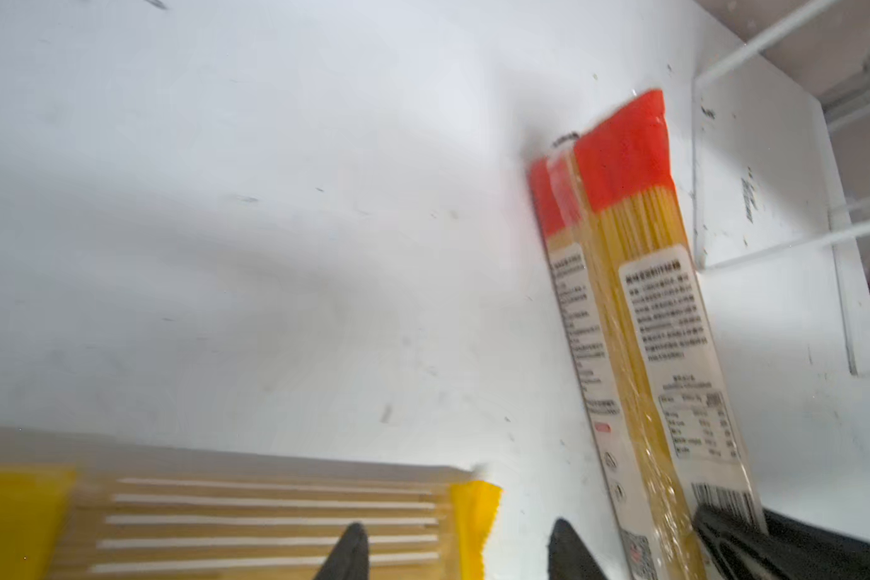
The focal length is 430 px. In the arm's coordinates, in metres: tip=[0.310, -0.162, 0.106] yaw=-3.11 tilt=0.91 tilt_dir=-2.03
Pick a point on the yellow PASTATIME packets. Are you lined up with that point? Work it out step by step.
Yellow PASTATIME packets: pixel (183, 550)
Where the gripper would land if it went straight down: (342, 501)
Gap right in the image ≈ -0.049 m
Gap up in the image ≈ -0.008 m
Image right, in the arm's axes = (cos(yaw), sin(yaw)) = (cos(-3.11), sin(-3.11)) = (-1.000, -0.032)
Image up, in the arm's axes = (-sin(yaw), cos(yaw)) = (0.032, -1.000)
Move = gap right · image right + gap up · image up = -0.049 · (-1.000, -0.032) + (-0.008) · (0.032, -1.000) = (0.049, 0.010) m
Target = tip + move = (0.310, -0.162) + (0.049, 0.010) = (0.359, -0.152) m
Distance to move = √(0.049² + 0.010²) = 0.050 m
Lined up (within 0.02 m)? 0.050 ≥ 0.02, so no
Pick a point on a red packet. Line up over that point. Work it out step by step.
Red packet: pixel (640, 332)
Where the gripper would land if it went straight down: (342, 501)
Gap right in the image ≈ 0.135 m
Gap up in the image ≈ 0.069 m
Image right, in the arm's axes = (cos(yaw), sin(yaw)) = (cos(-3.11), sin(-3.11)) = (-1.000, -0.032)
Image up, in the arm's axes = (-sin(yaw), cos(yaw)) = (0.032, -1.000)
Move = gap right · image right + gap up · image up = 0.135 · (-1.000, -0.032) + 0.069 · (0.032, -1.000) = (-0.133, -0.073) m
Target = tip + move = (0.310, -0.162) + (-0.133, -0.073) = (0.177, -0.235) m
Distance to move = √((-0.133)² + (-0.073)²) = 0.152 m
Lined up before moving (within 0.02 m)? 0.152 ≥ 0.02, so no
